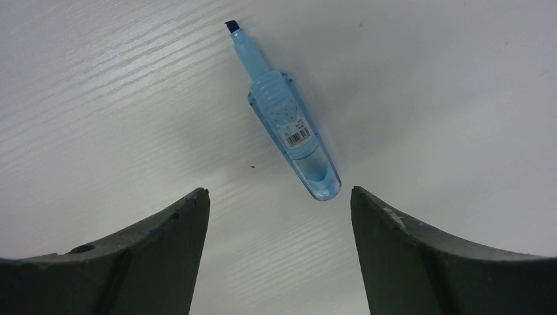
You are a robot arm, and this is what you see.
Prompt: Give an estimate of the distance between the blue highlighter at (292, 125) and the table at (99, 98). Use a full sentence.
Response: The segment joining the blue highlighter at (292, 125) and the table at (99, 98) has a length of 10.5cm.

Prompt: For the blue highlighter at (292, 125), is its width over 1.2cm?
Response: yes

Prompt: The blue highlighter at (292, 125), length end to end? Use a full sentence.
Response: The estimated length of the blue highlighter at (292, 125) is 11.4cm.

Prompt: Depth to the blue highlighter at (292, 125), please. Use a full sentence.
Response: The blue highlighter at (292, 125) sits 15.7cm from the camera.

Prompt: What's the camera depth reading for the table at (99, 98)? Use a full sentence.
Response: Seen from the camera, the table at (99, 98) lies at a depth of 15.1cm.

